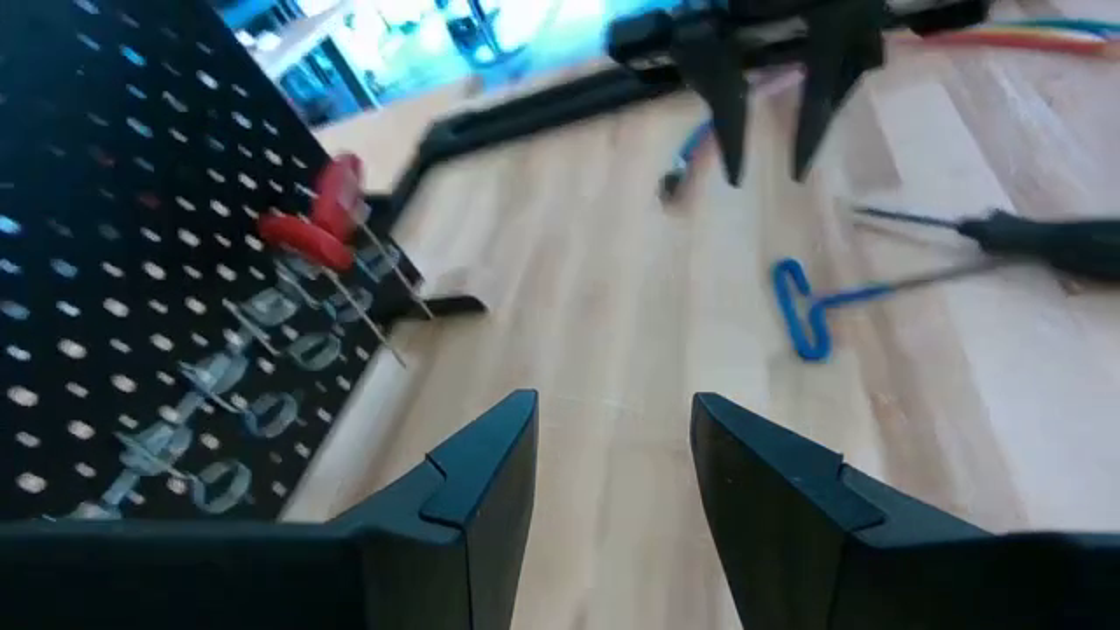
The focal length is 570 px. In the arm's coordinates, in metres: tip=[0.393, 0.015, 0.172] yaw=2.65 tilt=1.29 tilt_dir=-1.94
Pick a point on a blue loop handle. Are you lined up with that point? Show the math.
Blue loop handle: pixel (788, 273)
Where the gripper would land if lowered vertically: below the image
Gap right in the image ≈ 0.075 m
Gap up in the image ≈ 0.212 m
Image right, in the arm's axes = (cos(yaw), sin(yaw)) = (cos(2.65), sin(2.65)) = (-0.882, 0.472)
Image up, in the arm's axes = (-sin(yaw), cos(yaw)) = (-0.472, -0.882)
Move = gap right × image right + gap up × image up = 0.075 × (-0.882, 0.472) + 0.212 × (-0.472, -0.882) = (-0.166, -0.152) m
Goal = tip + move = (0.393, 0.015) + (-0.166, -0.152) = (0.227, -0.137) m
Length of the move = √((-0.166)² + (-0.152)²) = 0.225 m
Lined up (within 0.02 m)? 0.225 ≥ 0.02, so no
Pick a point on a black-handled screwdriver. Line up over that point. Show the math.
Black-handled screwdriver: pixel (1075, 245)
Where the gripper would land if lowered vertically: below the image
Gap right in the image ≈ 0.189 m
Gap up in the image ≈ 0.152 m
Image right, in the arm's axes = (cos(yaw), sin(yaw)) = (cos(2.65), sin(2.65)) = (-0.882, 0.472)
Image up, in the arm's axes = (-sin(yaw), cos(yaw)) = (-0.472, -0.882)
Move = gap right × image right + gap up × image up = 0.189 × (-0.882, 0.472) + 0.152 × (-0.472, -0.882) = (-0.238, -0.045) m
Goal = tip + move = (0.393, 0.015) + (-0.238, -0.045) = (0.155, -0.030) m
Length of the move = √((-0.238)² + (-0.045)²) = 0.242 m
Already lined up (within 0.02 m)? 0.242 ≥ 0.02, so no
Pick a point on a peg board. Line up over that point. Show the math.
Peg board: pixel (168, 413)
Where the gripper would land if lowered vertically: below the image
Gap right in the image ≈ -0.239 m
Gap up in the image ≈ 0.117 m
Image right, in the arm's axes = (cos(yaw), sin(yaw)) = (cos(2.65), sin(2.65)) = (-0.882, 0.472)
Image up, in the arm's axes = (-sin(yaw), cos(yaw)) = (-0.472, -0.882)
Move = gap right × image right + gap up × image up = -0.239 × (-0.882, 0.472) + 0.117 × (-0.472, -0.882) = (0.156, -0.216) m
Goal = tip + move = (0.393, 0.015) + (0.156, -0.216) = (0.549, -0.201) m
Length of the move = √(0.156² + (-0.216)²) = 0.266 m
Already lined up (within 0.02 m)? 0.266 ≥ 0.02, so no
